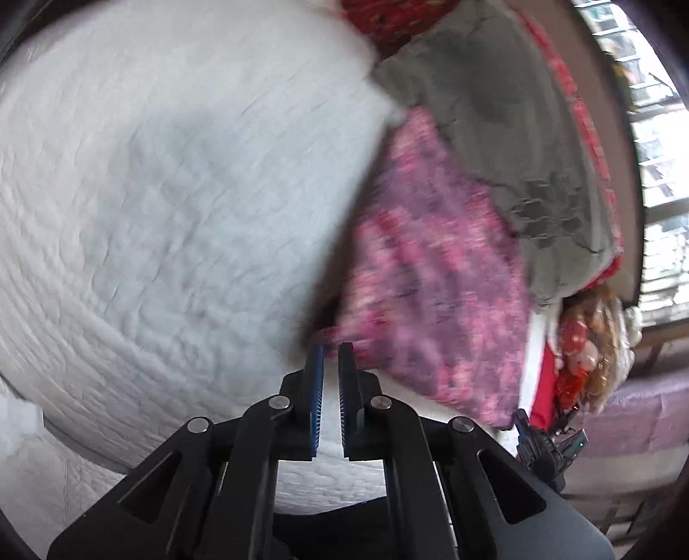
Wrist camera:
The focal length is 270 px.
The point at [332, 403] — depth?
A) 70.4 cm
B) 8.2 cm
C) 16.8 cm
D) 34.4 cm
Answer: C) 16.8 cm
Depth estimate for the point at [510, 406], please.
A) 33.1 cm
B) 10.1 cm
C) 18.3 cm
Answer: A) 33.1 cm
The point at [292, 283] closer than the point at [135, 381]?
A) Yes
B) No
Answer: B) No
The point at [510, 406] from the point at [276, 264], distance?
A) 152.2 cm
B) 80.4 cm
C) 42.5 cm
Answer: C) 42.5 cm
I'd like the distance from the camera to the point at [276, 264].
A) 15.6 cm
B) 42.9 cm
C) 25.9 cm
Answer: A) 15.6 cm
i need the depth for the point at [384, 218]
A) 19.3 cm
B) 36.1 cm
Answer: A) 19.3 cm
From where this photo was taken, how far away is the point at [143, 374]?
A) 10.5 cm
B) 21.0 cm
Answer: A) 10.5 cm
